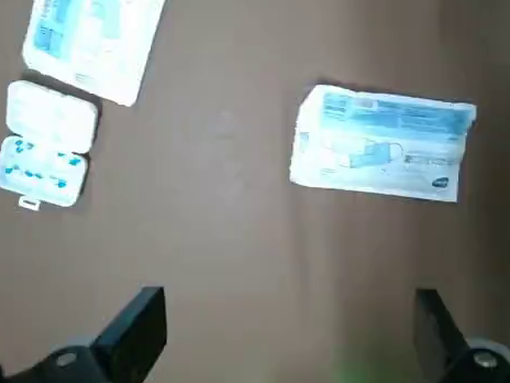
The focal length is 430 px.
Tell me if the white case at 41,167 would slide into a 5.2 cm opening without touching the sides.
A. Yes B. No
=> B. No
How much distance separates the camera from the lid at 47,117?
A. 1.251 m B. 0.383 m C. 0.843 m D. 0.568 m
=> D. 0.568 m
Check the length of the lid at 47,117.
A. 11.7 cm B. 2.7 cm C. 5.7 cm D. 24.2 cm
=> A. 11.7 cm
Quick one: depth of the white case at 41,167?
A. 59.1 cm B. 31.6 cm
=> A. 59.1 cm
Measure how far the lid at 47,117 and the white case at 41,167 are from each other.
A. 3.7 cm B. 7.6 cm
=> B. 7.6 cm
